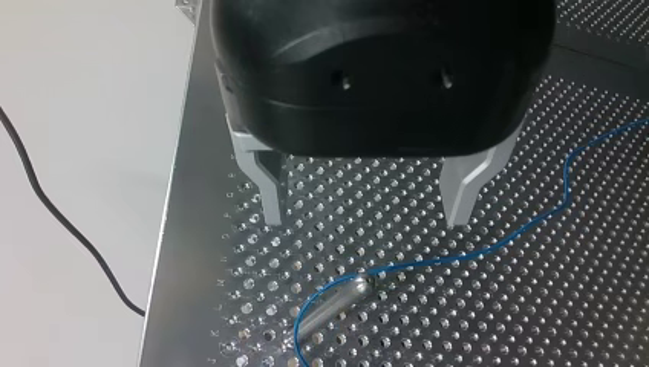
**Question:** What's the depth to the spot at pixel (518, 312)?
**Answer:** around 18.0 in

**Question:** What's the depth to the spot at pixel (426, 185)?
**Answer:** around 19.3 in

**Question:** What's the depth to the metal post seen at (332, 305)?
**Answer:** around 11.0 in

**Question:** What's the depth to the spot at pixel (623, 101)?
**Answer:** around 26.6 in

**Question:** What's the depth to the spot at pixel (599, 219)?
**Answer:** around 21.7 in

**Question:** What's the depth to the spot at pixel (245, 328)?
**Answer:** around 14.5 in

